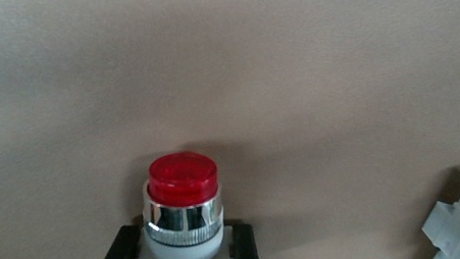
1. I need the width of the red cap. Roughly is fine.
1 in
